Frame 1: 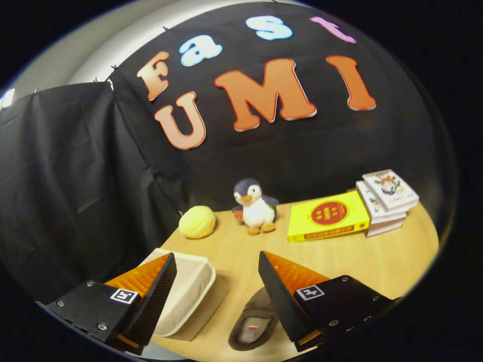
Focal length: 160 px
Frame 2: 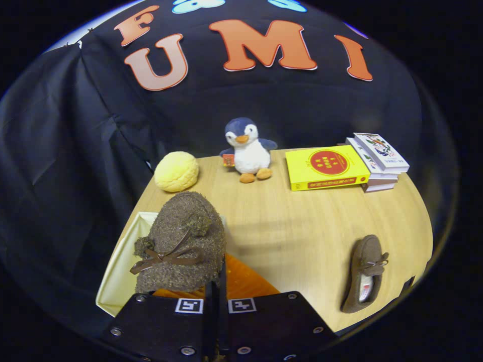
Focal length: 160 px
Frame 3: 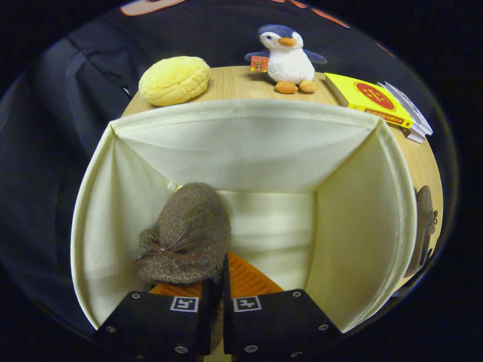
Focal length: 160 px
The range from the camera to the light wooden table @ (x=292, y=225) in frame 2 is 41.0 centimetres.
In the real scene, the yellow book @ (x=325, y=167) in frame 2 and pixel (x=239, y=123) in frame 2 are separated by 31.3 centimetres, point to point.
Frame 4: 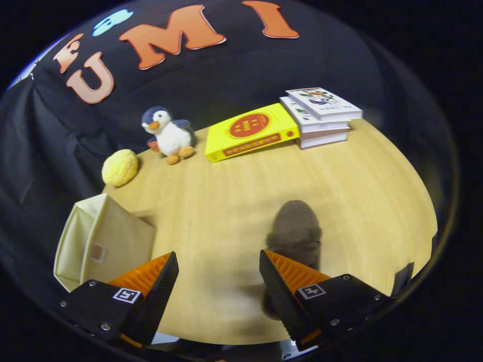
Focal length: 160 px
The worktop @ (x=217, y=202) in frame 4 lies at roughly 38.5 centimetres from the camera.
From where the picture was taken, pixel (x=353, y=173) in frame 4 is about 33.9 centimetres away.
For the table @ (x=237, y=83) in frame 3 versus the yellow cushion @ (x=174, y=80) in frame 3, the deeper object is the table.
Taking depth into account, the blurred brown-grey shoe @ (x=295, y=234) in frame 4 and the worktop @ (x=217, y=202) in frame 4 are 21.7 centimetres apart.
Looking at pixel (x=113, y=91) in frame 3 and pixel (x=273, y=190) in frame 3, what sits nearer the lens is pixel (x=273, y=190) in frame 3.
